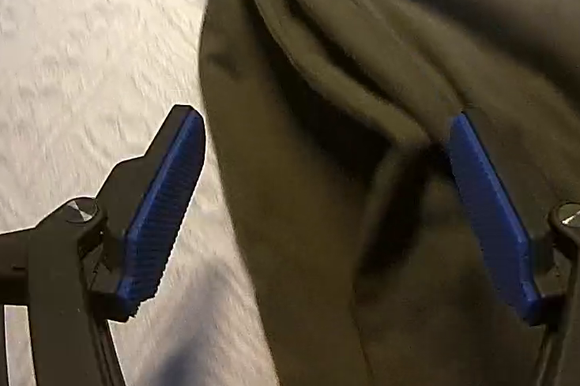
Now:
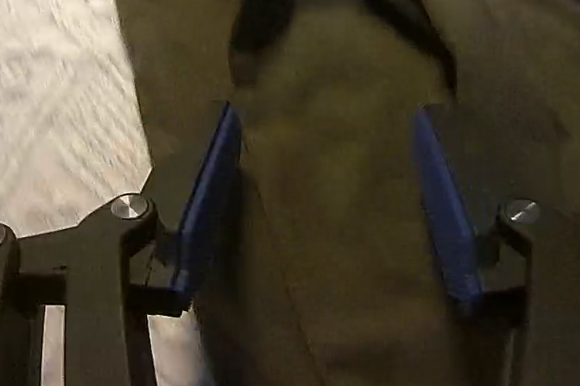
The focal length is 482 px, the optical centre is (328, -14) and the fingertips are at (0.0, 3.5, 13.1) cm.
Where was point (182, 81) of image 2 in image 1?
[308, 309]
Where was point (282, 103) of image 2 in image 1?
[405, 318]
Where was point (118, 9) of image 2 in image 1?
[232, 215]
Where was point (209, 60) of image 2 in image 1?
[332, 288]
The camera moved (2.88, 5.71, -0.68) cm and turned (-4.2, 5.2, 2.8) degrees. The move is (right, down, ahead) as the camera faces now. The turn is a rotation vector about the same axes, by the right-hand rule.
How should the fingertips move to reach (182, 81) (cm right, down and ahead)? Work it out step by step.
Match in image 1: (308, 309)
Lens distortion: too large to triangulate
Estimated depth ≈ 13.8 cm
Right of the camera ≈ -4.4 cm
Down from the camera ≈ 2.9 cm
Offset = (right, down, depth) − fingertips = (-4.4, 2.9, 13.8) − (0.0, 3.5, 13.1) = (-4.4, -0.6, 0.7) cm
Between the fingers? maybe
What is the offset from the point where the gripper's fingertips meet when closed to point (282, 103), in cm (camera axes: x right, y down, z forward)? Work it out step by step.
Match in image 1: (405, 318)
Lens distortion: too large to triangulate
Estimated depth ≈ 13.7 cm
Right of the camera = (x − centre x) × depth ÷ focal length = (282 − 328) × 13.7 ÷ 482 = -1.3 cm
Down from the camera = (y − centre y) × depth ÷ focal length = (103 − (-14)) × 13.7 ÷ 482 = 3.3 cm
Offset = (right, down, depth) − fingertips = (-1.3, 3.3, 13.7) − (0.0, 3.5, 13.1) = (-1.3, -0.2, 0.6) cm
Between the fingers? maybe
